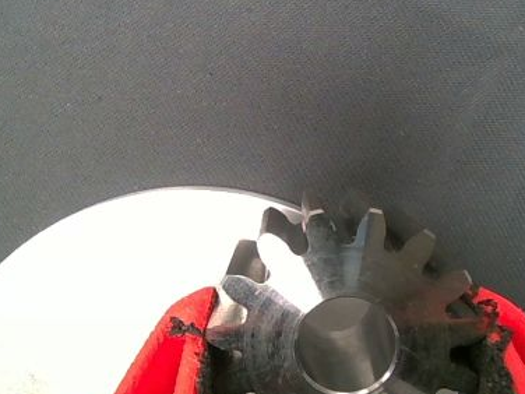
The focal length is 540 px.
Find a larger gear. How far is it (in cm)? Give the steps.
Location: (349, 281)
Edge pixels: (221, 304), (473, 376)
Size in the image = sqrt((473 - 221)^2 + (376 - 304)^2) = 262 px
Real size: about 4.0 cm
Distance = focal length * real size / size in the image = 540 * 4.0 / 262 = 8.2 cm
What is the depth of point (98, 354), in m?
0.132
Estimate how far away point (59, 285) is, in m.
0.130
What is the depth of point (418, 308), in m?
0.077
